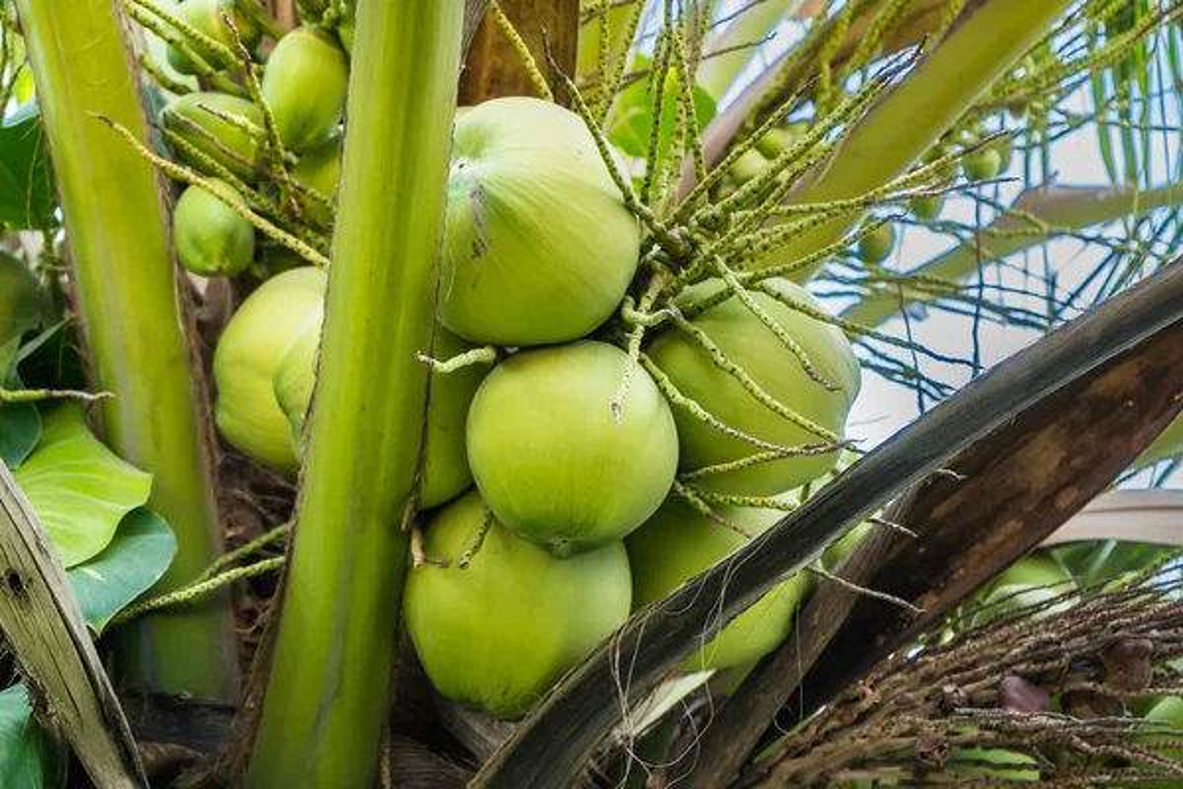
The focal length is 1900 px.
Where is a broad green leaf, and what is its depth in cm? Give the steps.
Location: (79, 484)
Edge pixels: (54, 405), (97, 553)
Size in pixels = √((97 − 54)² + (553 − 405)²) = 154 px
Real size ≈ 13.6 cm
Depth = focal length × real size ÷ size in pixels = 1900 × 13.6 ÷ 154 = 167.8 cm
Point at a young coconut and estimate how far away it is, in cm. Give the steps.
Location: (531, 227)
Edge pixels: (523, 99), (539, 344)
Size in pixels = √((539 − 523)² + (344 − 99)²) = 246 px
Real size ≈ 19.0 cm
Depth = focal length × real size ÷ size in pixels = 1900 × 19.0 ÷ 246 = 146.7 cm
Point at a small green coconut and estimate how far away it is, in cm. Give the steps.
Location: (306, 87)
Edge pixels: (304, 150), (310, 28)
Size in pixels = √((310 − 304)² + (150 − 28)²) = 122 px
Real size ≈ 11.3 cm
Depth = focal length × real size ÷ size in pixels = 1900 × 11.3 ÷ 122 = 176.0 cm
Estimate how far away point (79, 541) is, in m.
1.613
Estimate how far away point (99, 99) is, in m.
1.746
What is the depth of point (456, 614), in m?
1.525
